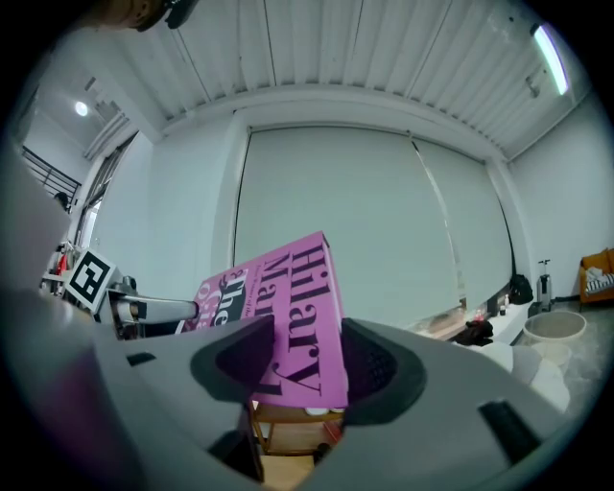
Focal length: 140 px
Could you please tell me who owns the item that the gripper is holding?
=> I'm sorry, but I can't tell who owns it from this photo.
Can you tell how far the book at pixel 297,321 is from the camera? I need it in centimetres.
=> about 9.8 centimetres
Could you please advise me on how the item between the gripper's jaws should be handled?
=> Please grip it firmly but gently so that its cover and pages don't get bent or creased.
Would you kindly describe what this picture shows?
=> A fisheye view of a white-walled room with a corrugated ceiling and large pale blinds shows a gripper holding a purplish-pink book, with a black-and-white square marker on the left and a round pale bin on the right.
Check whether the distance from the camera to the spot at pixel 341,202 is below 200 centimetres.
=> yes
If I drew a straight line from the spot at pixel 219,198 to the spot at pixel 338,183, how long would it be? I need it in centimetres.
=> about 84.0 centimetres
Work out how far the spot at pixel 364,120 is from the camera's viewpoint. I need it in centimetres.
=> about 115.7 centimetres
